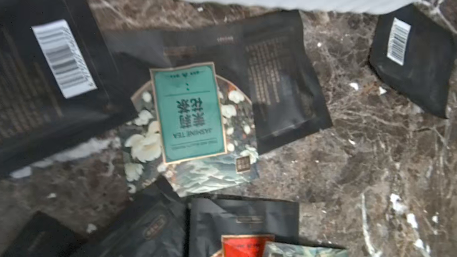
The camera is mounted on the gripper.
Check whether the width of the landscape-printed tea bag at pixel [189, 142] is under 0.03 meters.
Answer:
nope
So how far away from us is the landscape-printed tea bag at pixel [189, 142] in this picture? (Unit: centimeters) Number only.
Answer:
15.7
